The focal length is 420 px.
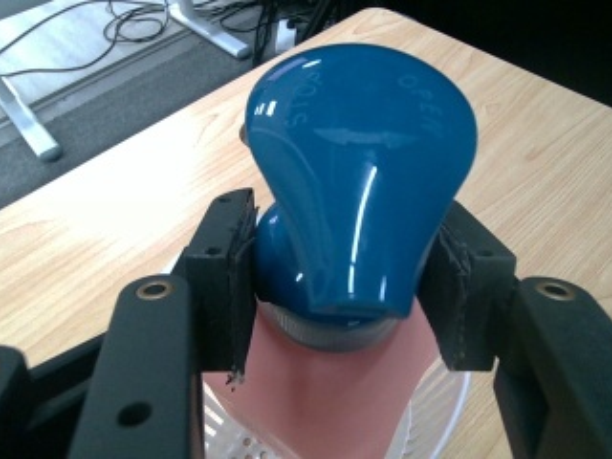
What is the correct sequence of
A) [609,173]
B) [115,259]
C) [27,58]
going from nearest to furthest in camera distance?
1. [115,259]
2. [609,173]
3. [27,58]

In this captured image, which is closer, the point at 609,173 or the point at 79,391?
the point at 79,391

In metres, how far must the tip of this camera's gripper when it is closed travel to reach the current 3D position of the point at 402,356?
0.038

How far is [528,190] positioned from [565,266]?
0.234 feet

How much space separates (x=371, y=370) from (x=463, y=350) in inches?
1.21

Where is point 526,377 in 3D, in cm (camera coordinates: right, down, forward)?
(3.8, 2.6, 7.1)

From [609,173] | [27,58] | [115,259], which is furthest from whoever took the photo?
[27,58]

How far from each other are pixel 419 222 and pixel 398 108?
0.070ft

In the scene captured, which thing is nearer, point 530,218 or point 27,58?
point 530,218

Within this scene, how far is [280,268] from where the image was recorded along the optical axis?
0.302ft

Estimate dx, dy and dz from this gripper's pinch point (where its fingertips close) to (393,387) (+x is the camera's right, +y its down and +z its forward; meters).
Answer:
(0.014, 0.041, 0.001)

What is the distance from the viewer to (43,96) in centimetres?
145.8

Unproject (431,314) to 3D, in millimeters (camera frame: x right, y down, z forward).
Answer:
(29, 20, 97)

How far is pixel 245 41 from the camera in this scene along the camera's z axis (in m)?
1.629

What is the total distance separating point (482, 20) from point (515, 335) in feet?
4.832

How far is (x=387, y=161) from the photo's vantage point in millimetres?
73

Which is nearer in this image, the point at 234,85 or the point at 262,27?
the point at 234,85

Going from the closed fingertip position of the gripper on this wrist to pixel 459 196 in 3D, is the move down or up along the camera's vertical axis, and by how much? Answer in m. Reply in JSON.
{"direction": "up", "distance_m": 0.029}

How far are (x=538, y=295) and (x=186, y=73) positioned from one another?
5.389ft

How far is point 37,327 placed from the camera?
275 mm

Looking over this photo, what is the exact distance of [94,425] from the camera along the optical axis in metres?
0.048

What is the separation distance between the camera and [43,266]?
303mm

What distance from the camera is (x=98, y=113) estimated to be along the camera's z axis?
1.410 m

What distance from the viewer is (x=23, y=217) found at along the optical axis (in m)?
0.331

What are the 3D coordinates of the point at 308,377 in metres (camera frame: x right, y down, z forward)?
(0.001, 0.038, 0.106)

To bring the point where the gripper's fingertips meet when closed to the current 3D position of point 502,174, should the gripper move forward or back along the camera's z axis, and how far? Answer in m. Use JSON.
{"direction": "forward", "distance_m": 0.229}

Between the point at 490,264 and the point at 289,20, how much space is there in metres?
1.787
